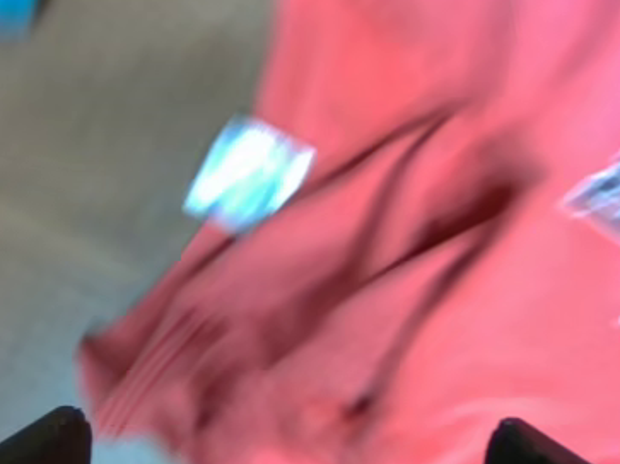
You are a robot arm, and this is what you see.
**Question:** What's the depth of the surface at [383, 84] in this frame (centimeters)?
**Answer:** 21.0

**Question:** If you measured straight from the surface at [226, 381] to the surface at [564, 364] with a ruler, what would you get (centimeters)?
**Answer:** 13.8

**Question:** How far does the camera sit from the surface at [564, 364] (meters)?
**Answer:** 0.227

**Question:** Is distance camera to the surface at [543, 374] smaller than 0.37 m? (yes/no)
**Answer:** yes

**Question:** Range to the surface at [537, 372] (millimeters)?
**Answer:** 227

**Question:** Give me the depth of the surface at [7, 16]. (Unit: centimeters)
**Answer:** 18.6

